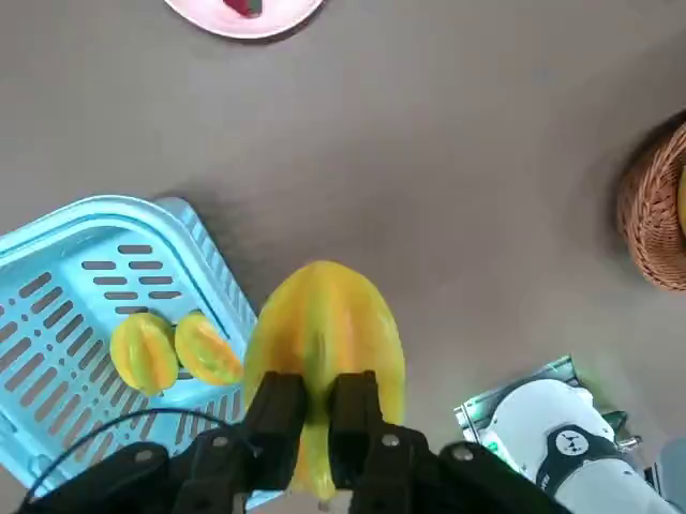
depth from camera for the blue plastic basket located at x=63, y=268 about 463 millimeters
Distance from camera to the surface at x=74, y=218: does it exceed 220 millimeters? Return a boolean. true
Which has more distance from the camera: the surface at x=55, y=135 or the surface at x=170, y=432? the surface at x=170, y=432
